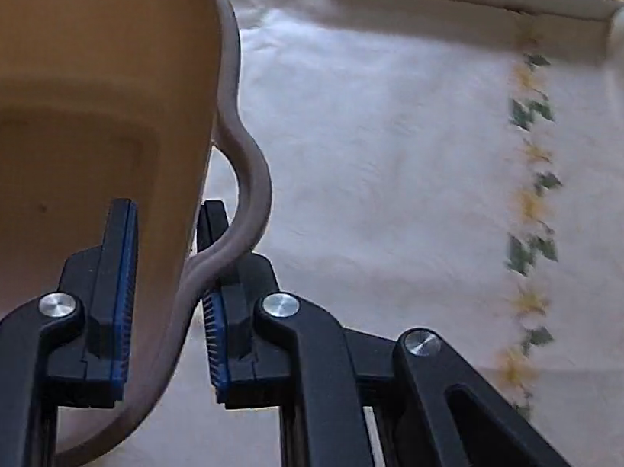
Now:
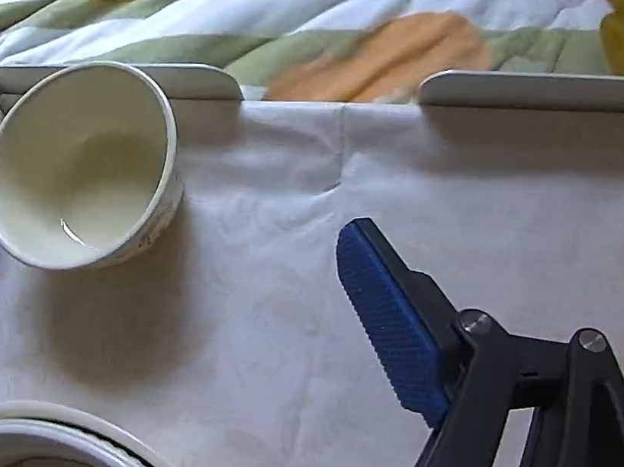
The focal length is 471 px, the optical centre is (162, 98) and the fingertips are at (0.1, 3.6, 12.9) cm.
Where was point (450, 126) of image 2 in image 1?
[347, 1]
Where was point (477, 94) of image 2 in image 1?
out of view
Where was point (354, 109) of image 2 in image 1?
out of view
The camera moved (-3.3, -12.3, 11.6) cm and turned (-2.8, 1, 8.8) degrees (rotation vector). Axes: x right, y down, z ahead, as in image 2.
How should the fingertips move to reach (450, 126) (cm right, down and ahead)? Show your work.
In image 1: (347, 1)
Lens distortion: too large to triangulate
Depth: about 20.5 cm
Right of the camera: about 14.5 cm
Down from the camera: about 1.5 cm
Offset = (right, down, depth) - fingertips = (14.5, 1.5, 20.5) - (0.1, 3.6, 12.9) = (14.4, -2.1, 7.6) cm
Is that point where the fingertips would close? no
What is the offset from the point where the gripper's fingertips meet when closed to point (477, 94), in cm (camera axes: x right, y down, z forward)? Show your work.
In image 1: out of view, so can't triangulate
Depth: about 19.6 cm
Right of the camera: about 15.7 cm
Down from the camera: about -0.2 cm
Offset = (right, down, depth) - fingertips = (15.7, -0.2, 19.6) - (0.1, 3.6, 12.9) = (15.6, -3.8, 6.7) cm
Is that point where the fingertips would close? no
